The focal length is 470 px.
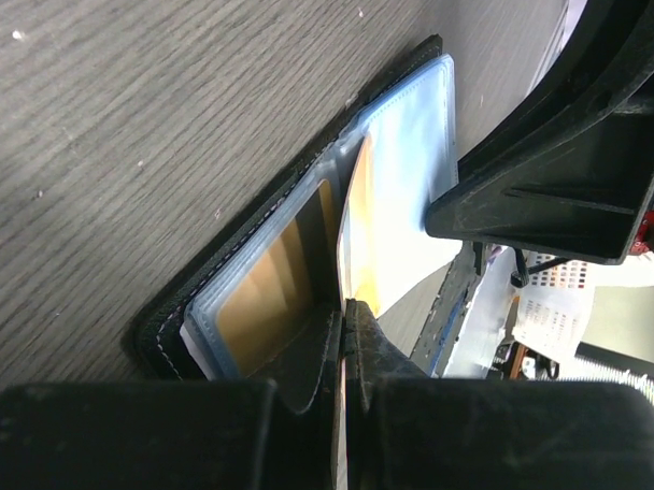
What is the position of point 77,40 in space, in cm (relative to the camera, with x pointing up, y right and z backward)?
(3.0, -3.6, -6.9)

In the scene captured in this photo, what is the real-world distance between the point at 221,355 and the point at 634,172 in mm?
162

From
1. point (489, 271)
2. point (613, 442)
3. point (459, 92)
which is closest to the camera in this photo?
point (613, 442)

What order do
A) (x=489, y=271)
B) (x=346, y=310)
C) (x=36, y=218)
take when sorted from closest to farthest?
(x=36, y=218), (x=346, y=310), (x=489, y=271)

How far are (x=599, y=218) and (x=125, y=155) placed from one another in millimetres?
178

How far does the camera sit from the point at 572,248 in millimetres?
187

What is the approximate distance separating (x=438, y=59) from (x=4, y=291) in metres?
0.155

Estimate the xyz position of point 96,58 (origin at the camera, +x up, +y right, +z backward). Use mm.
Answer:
(28, -35, -72)

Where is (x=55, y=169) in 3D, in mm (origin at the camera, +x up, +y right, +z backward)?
(11, -40, -71)

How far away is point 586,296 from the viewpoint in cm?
69.2

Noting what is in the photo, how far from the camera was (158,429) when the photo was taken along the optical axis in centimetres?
3.2

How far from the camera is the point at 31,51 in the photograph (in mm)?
64

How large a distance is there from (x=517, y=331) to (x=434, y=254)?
2.449 feet

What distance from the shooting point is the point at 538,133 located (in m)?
0.175

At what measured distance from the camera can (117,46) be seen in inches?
2.94

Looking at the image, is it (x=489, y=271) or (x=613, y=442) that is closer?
(x=613, y=442)

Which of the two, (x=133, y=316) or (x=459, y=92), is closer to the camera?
(x=133, y=316)

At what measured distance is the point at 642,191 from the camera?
0.548ft

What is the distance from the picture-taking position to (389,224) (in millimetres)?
178

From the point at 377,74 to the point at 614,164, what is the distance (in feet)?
0.325

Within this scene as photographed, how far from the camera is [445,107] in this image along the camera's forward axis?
0.605 ft

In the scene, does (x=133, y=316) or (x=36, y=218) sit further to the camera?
(x=133, y=316)

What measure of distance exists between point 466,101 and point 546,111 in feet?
0.261
